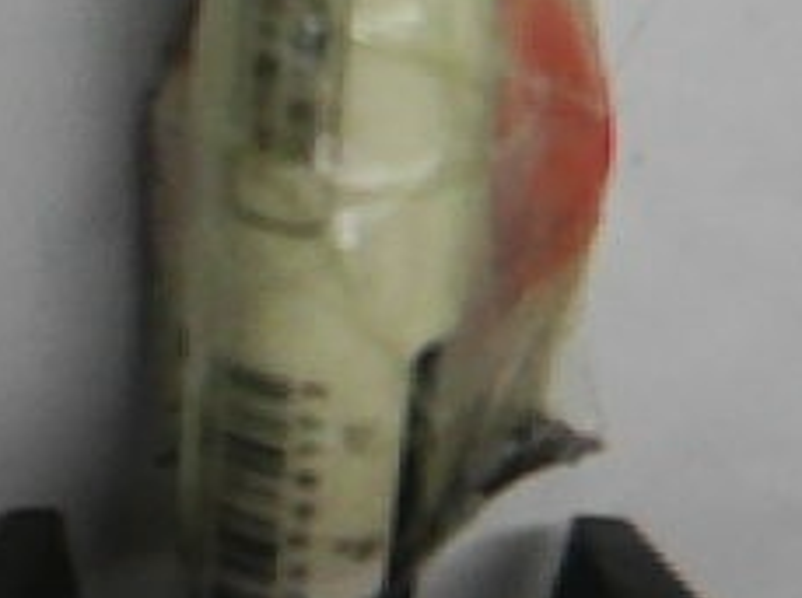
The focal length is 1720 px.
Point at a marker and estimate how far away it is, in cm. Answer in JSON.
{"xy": [327, 201], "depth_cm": 9.0}
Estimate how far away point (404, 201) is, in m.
0.09
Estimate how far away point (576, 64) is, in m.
0.10
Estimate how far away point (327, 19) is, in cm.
8.8
